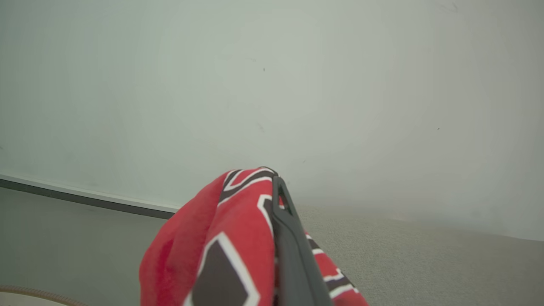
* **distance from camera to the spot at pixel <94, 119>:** 54.3 centimetres
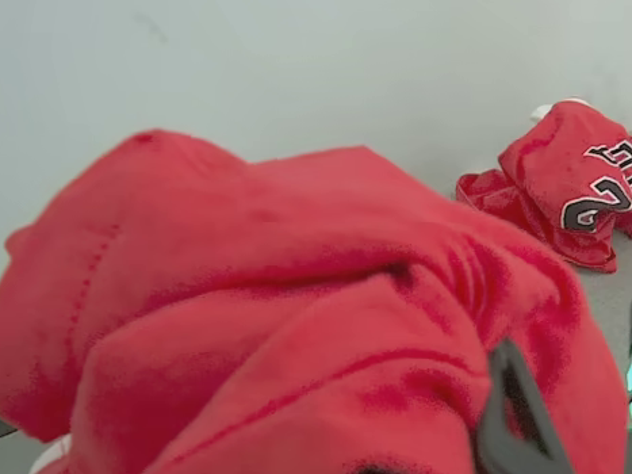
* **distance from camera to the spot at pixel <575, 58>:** 111.2 centimetres
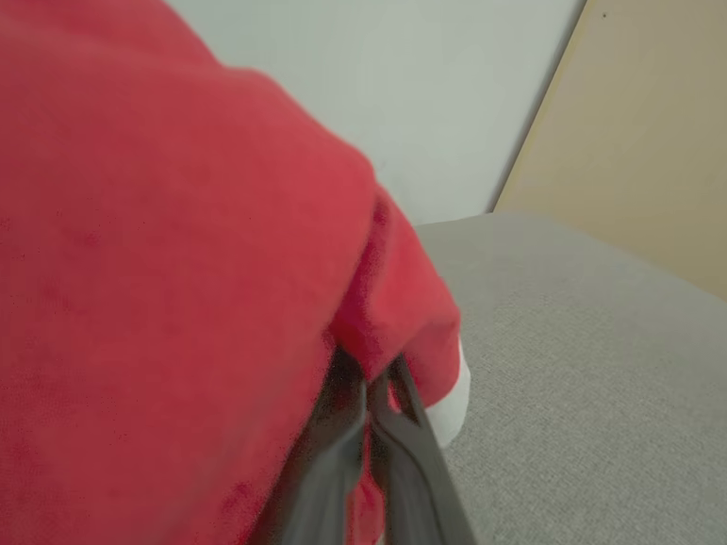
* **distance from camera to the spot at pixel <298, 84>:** 56.3 centimetres
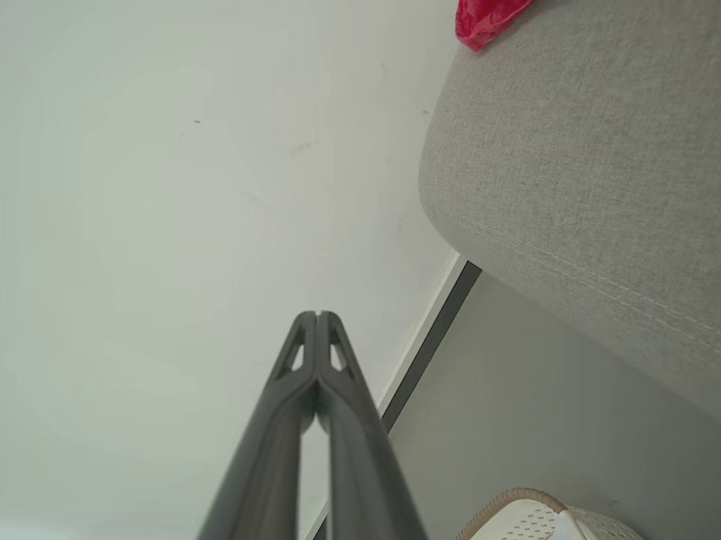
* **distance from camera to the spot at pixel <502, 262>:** 29.8 centimetres
